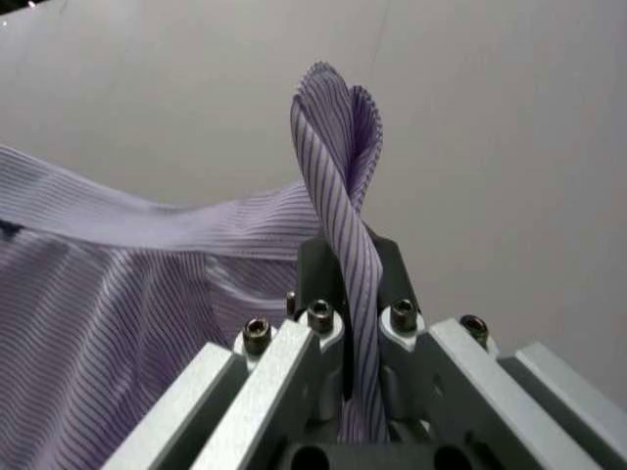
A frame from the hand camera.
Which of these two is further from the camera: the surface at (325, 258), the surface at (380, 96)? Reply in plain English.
Seen from the camera, of the surface at (325, 258) and the surface at (380, 96) the further one is the surface at (380, 96).
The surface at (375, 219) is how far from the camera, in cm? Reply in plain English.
The surface at (375, 219) has a depth from the camera of 62.2 centimeters.
